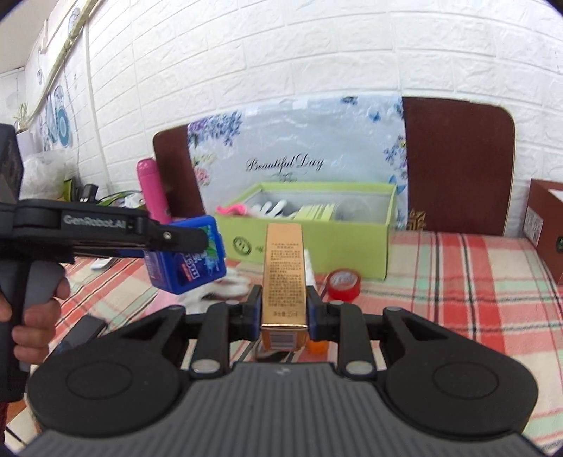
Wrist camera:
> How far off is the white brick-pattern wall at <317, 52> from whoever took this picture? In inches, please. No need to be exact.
16 inches
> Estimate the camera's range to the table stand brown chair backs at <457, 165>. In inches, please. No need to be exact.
14 inches
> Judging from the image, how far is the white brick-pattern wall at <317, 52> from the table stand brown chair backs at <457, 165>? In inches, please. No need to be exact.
13 inches
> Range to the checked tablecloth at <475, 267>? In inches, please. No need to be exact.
12 inches
